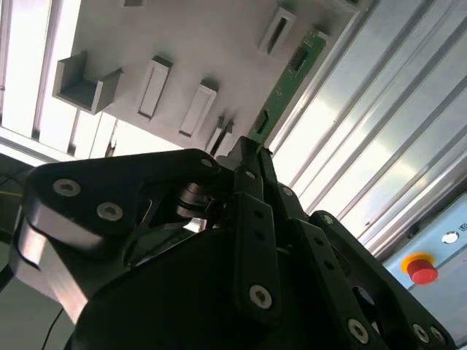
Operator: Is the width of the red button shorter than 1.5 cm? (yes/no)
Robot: no
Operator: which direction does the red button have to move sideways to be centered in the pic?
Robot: left
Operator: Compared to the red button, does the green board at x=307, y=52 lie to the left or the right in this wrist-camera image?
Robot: left
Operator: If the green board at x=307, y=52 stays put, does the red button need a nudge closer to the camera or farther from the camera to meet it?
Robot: closer
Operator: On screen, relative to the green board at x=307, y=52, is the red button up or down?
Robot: down
